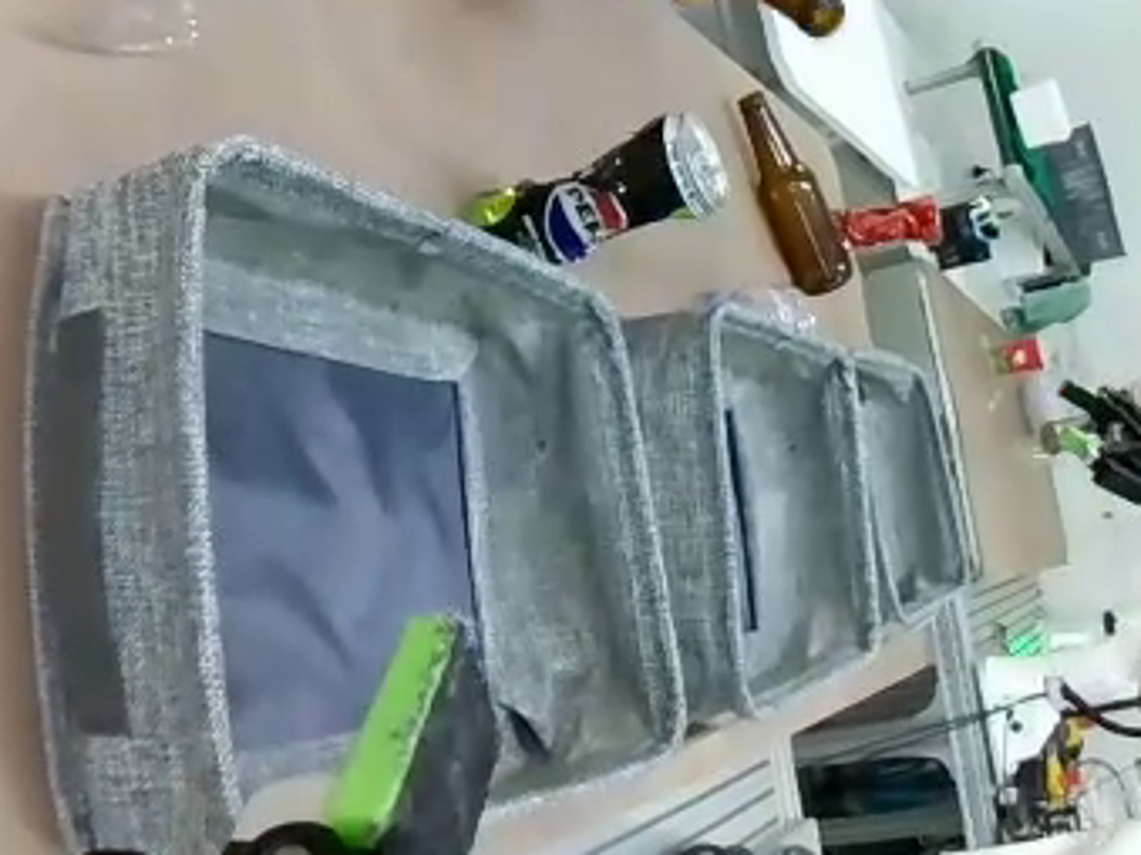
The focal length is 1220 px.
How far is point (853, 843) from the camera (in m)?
2.469
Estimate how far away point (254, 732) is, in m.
0.402
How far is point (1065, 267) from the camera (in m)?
2.750
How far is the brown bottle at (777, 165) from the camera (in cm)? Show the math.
Physical span ≈ 19.4 cm
Opposite edges: (747, 95), (831, 290)
Apparent span = √((831 − 747)² + (290 − 95)²) = 212 px
Depth = focal length × physical span ÷ apparent span = 1220 × 19.4 ÷ 212 = 111.6 cm
